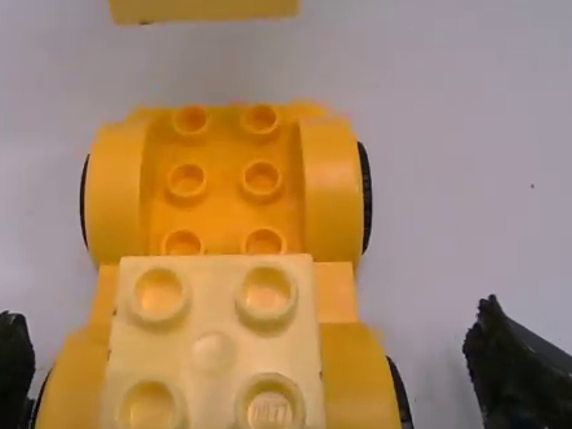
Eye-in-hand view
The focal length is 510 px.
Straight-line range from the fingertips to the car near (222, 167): 1.4 inches.
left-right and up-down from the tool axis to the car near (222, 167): Left: 0.2 inches and up: 0.9 inches.
